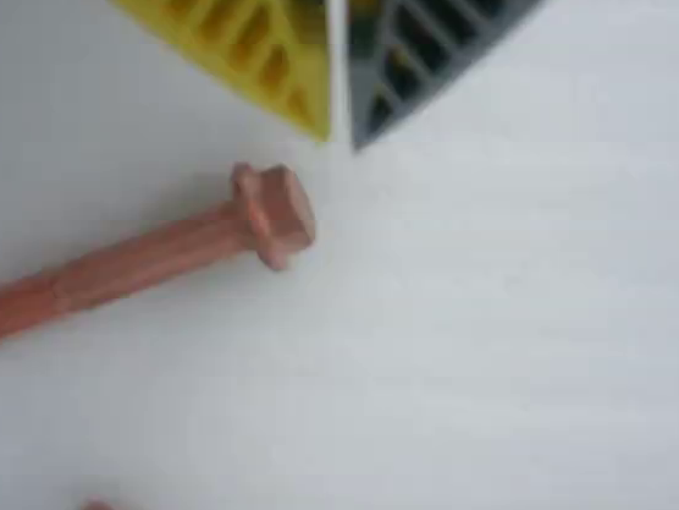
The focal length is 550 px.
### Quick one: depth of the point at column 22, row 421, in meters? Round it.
about 0.18 m

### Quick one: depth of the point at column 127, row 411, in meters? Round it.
about 0.19 m

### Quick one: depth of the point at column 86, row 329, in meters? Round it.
about 0.18 m

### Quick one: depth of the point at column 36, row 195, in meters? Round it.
about 0.18 m

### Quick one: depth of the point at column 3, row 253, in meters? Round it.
about 0.18 m

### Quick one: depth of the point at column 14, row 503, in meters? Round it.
about 0.18 m

